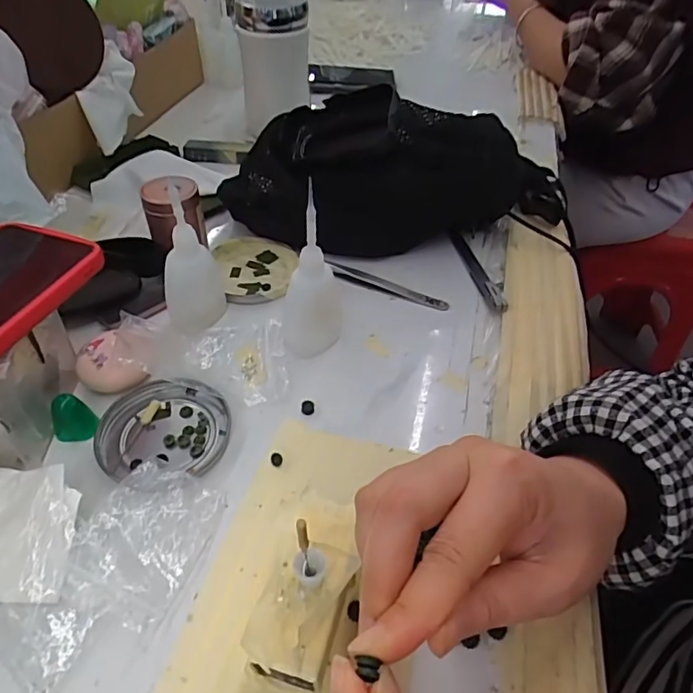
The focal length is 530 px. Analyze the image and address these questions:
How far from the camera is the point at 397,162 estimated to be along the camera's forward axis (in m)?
0.402

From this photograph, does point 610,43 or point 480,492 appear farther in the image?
point 610,43

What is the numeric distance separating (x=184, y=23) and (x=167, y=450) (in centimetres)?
59.5

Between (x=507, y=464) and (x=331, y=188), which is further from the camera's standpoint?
(x=331, y=188)

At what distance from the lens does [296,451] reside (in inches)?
12.88

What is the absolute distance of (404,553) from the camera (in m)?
0.183

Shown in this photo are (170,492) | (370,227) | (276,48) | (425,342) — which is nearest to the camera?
(170,492)

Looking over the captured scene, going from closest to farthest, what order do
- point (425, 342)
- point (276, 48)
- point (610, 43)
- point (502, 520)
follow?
point (502, 520)
point (425, 342)
point (276, 48)
point (610, 43)

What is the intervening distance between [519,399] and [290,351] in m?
0.162

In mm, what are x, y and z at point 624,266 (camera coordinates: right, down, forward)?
(559, -161, 1068)

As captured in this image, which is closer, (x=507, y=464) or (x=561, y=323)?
(x=507, y=464)

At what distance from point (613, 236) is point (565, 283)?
0.686m

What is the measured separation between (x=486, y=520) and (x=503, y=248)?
0.353 m

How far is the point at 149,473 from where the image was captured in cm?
29.7

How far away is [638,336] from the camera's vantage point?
57.84 inches

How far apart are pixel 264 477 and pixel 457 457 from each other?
0.145m

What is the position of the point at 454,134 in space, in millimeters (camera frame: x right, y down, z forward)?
(85, -167, 416)

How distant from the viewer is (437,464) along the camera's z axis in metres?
0.206

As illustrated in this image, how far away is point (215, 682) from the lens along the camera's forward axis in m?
0.241

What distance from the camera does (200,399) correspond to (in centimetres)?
35.2

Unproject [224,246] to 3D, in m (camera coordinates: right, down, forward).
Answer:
(-0.107, -0.087, 0.464)

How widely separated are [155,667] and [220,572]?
4.9 cm

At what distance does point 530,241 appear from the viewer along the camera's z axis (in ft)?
1.595
